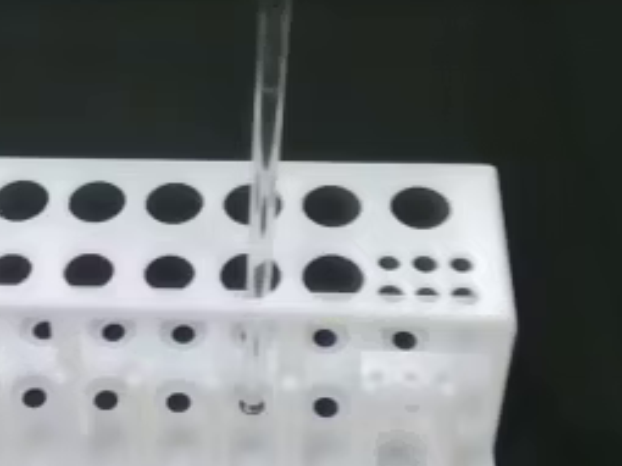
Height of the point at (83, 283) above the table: 7.6 cm
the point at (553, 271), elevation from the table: 0.0 cm
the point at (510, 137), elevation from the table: 0.0 cm
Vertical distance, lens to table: 50.1 cm
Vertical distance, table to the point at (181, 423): 1.7 cm
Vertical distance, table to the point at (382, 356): 5.7 cm
